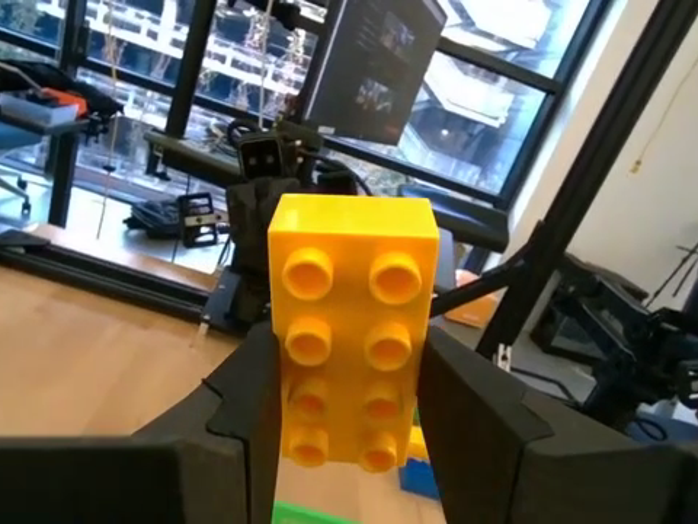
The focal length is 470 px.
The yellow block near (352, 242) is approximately 1.2 inches in width.
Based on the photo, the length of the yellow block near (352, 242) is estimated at 2.4 inches.
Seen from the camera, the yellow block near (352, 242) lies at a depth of 3.5 inches.
